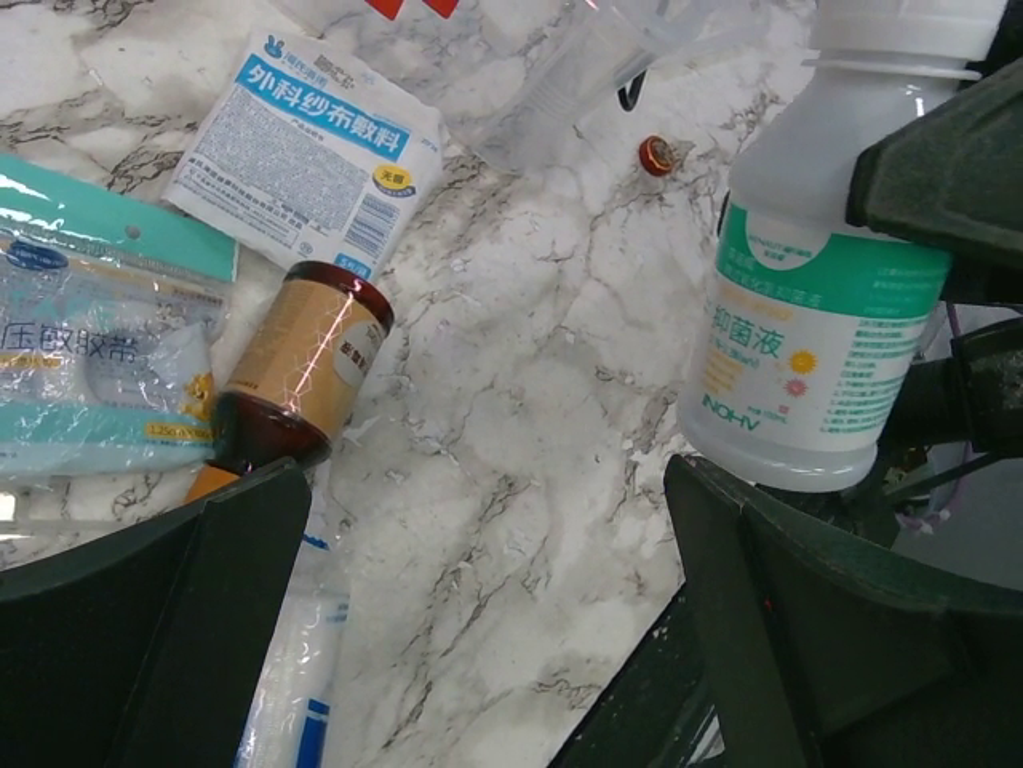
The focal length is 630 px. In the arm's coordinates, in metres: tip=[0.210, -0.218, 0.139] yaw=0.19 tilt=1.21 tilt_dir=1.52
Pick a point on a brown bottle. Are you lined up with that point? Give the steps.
Brown bottle: pixel (285, 400)
Where the gripper would land, going straight down: (329, 510)
Gap right in the picture ~ -0.031 m
Gap up in the picture ~ 0.031 m
Picture right, in the arm's axes = (cos(yaw), sin(yaw)) = (cos(0.19), sin(0.19)) = (0.982, 0.189)
Picture up, in the arm's axes = (-sin(yaw), cos(yaw)) = (-0.189, 0.982)
Move = gap right * picture right + gap up * picture up = -0.031 * (0.982, 0.189) + 0.031 * (-0.189, 0.982) = (-0.036, 0.025) m
Target = tip + move = (0.210, -0.218) + (-0.036, 0.025) = (0.174, -0.193) m
Length of the move = sqrt((-0.036)**2 + 0.025**2) = 0.044 m
Lined up (within 0.02 m)? 0.044 >= 0.02, so no
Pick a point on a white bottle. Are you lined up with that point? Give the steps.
White bottle: pixel (822, 303)
Where the gripper would land, going straight down: (329, 510)
Gap right in the picture ~ 0.029 m
Gap up in the picture ~ 0.024 m
Picture right, in the arm's axes = (cos(yaw), sin(yaw)) = (cos(0.19), sin(0.19)) = (0.982, 0.189)
Picture up, in the arm's axes = (-sin(yaw), cos(yaw)) = (-0.189, 0.982)
Move = gap right * picture right + gap up * picture up = 0.029 * (0.982, 0.189) + 0.024 * (-0.189, 0.982) = (0.024, 0.029) m
Target = tip + move = (0.210, -0.218) + (0.024, 0.029) = (0.234, -0.189) m
Length of the move = sqrt(0.024**2 + 0.029**2) = 0.038 m
Lined up (within 0.02 m)? 0.038 >= 0.02, so no
